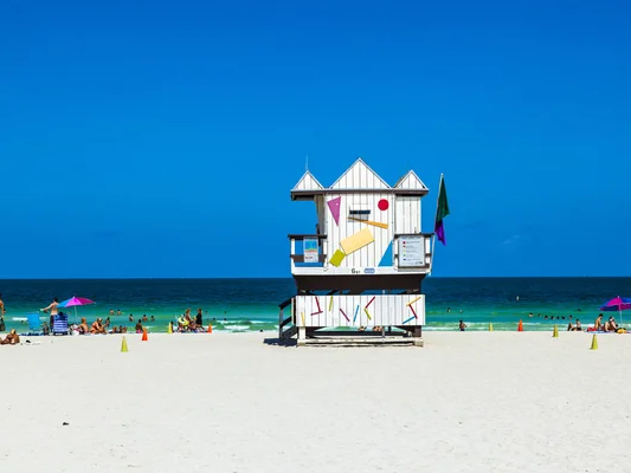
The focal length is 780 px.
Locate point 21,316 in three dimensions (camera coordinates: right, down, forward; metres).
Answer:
(-27.27, 7.42, 71.90)

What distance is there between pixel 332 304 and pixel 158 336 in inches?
447

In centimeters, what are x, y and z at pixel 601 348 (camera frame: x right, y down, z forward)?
(1005, 393, 2734)

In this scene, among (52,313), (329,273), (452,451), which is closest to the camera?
(452,451)

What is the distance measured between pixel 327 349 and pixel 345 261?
303cm

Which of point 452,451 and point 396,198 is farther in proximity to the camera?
point 396,198

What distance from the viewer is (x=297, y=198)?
28152 mm

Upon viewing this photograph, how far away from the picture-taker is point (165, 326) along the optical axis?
54632mm

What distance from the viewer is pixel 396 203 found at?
88.5 ft

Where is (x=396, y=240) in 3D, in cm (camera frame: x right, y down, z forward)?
(275, 14, 2657)

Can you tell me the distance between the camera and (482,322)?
62615 mm

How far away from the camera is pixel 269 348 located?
27253mm

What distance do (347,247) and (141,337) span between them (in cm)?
1197

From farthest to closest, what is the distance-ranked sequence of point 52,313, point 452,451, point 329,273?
point 52,313 > point 329,273 > point 452,451

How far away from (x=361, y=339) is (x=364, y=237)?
370cm

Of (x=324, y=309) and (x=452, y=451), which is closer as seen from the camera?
(x=452, y=451)

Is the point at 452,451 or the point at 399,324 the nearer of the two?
the point at 452,451

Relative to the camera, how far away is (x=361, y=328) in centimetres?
3084

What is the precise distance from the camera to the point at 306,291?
89.9ft

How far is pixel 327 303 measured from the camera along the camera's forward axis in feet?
87.9

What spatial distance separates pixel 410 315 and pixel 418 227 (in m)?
3.05

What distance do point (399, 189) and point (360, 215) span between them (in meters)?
1.61

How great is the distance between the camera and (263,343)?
97.8 ft
